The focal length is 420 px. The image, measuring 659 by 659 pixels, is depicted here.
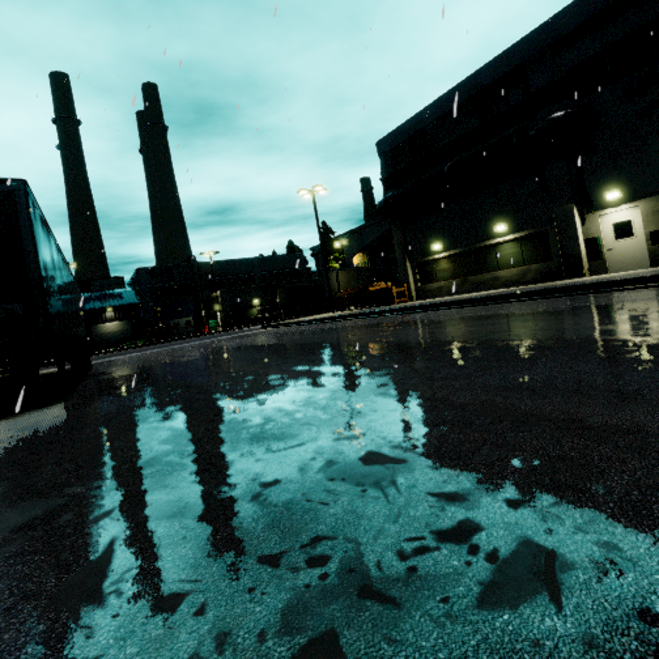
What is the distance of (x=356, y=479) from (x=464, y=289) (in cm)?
2280

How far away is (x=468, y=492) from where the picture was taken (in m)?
1.83

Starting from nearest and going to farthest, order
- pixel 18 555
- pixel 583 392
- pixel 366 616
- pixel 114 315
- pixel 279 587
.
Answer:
pixel 366 616 → pixel 279 587 → pixel 18 555 → pixel 583 392 → pixel 114 315

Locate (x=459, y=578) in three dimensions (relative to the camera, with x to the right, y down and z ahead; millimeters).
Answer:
(399, 757, 1326)

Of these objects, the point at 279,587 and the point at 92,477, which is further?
the point at 92,477

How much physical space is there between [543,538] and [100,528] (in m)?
2.00

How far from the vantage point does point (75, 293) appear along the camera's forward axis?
666 inches

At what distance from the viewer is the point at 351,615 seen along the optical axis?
1263 millimetres

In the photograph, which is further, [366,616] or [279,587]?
[279,587]

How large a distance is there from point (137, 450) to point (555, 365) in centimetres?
370

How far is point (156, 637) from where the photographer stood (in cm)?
133

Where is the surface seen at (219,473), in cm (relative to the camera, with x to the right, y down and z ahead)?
(-67, 87, 262)

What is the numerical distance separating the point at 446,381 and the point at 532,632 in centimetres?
297

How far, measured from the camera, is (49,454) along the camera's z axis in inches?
154

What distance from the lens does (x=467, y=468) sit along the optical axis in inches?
81.1

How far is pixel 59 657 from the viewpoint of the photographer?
4.34 feet

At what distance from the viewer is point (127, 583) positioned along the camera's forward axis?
164 centimetres

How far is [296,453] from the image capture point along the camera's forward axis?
108 inches

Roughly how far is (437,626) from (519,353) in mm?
4008

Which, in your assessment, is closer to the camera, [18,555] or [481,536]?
[481,536]

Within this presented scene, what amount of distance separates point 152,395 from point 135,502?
447cm

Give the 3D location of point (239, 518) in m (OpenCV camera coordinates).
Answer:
(-0.41, 0.86, 1.99)

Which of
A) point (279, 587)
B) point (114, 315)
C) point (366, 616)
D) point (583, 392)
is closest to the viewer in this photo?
point (366, 616)
